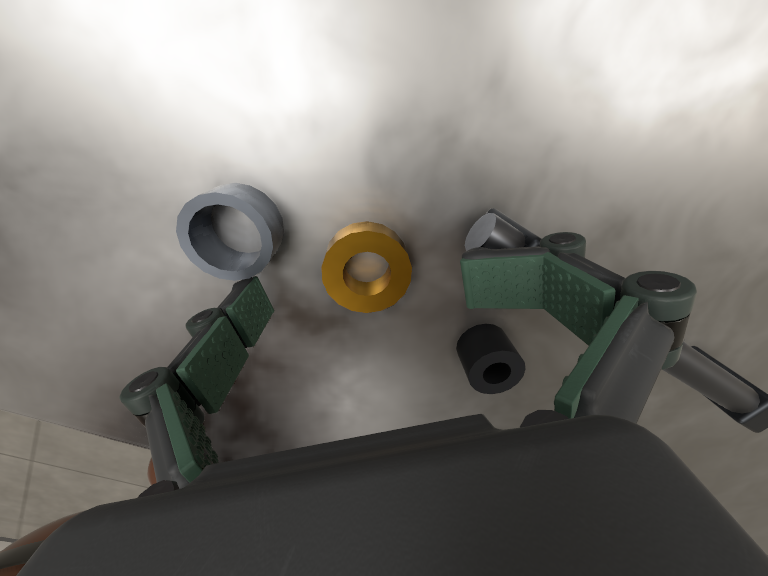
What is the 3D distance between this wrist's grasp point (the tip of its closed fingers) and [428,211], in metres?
0.049

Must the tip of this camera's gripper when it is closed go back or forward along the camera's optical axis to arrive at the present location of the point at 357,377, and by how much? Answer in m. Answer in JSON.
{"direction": "forward", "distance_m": 0.069}

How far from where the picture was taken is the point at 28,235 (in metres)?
0.174

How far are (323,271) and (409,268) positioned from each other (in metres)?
0.049

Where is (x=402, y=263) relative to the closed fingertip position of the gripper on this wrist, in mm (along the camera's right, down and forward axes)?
(16, -5, 7)

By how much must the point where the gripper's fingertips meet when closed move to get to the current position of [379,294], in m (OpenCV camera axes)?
(0.003, 0.013, 0.015)

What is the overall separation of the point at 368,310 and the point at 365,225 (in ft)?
0.167

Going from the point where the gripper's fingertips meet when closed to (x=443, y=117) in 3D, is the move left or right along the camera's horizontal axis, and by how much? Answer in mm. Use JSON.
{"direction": "right", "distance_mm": 36}

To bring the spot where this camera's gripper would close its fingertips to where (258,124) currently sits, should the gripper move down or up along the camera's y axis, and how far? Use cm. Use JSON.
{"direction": "up", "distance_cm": 7.3}

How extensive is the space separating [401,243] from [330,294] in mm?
51

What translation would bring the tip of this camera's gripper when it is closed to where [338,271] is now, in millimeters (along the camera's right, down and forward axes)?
(-20, 0, 7)

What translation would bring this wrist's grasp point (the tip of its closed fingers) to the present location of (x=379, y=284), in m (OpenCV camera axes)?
(0.003, 0.007, 0.023)

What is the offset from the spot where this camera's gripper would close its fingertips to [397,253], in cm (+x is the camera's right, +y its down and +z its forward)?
(1.3, -1.0, 0.4)

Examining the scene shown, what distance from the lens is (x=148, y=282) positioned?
0.629 ft

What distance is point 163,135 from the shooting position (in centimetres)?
15.6

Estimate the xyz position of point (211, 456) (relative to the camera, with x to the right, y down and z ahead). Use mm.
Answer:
(-51, 49, 92)

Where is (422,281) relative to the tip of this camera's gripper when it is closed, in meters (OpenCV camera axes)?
(0.031, 0.005, 0.034)

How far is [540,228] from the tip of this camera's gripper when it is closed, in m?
0.108

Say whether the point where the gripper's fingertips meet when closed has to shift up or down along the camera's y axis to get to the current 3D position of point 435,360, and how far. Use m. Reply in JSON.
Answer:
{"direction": "down", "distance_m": 0.064}

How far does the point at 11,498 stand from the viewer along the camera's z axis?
1.610m
